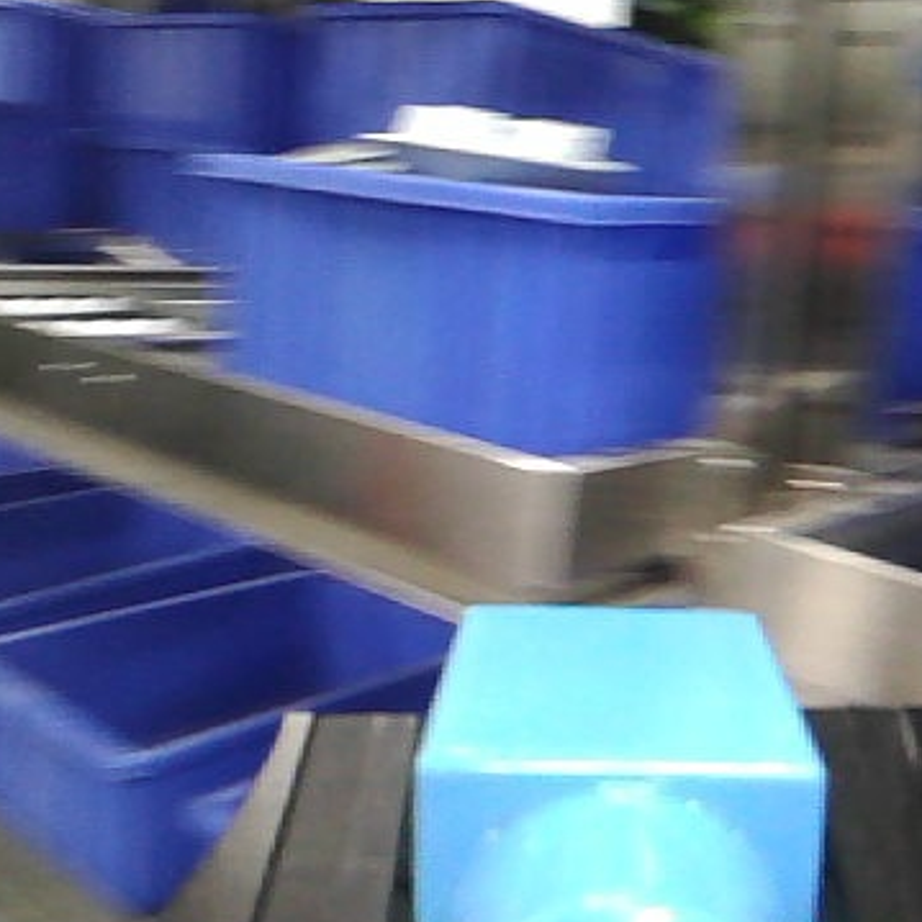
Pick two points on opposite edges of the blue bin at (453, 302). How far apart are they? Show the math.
True size ≈ 15.3 cm
Edges: (441, 428), (465, 183)
Size in the image = √((465 - 441)² + (428 - 183)²) = 246 px
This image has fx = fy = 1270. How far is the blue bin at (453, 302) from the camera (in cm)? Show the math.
Distance = focal length · true size / size in the image = 1270 · 15.3 / 246 = 79.0 cm
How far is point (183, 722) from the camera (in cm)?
148.9
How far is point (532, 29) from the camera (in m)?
1.369
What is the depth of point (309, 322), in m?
0.861
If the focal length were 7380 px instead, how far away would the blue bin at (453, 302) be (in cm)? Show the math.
Distance = focal length · true size / size in the image = 7380 · 15.3 / 246 = 459.0 cm
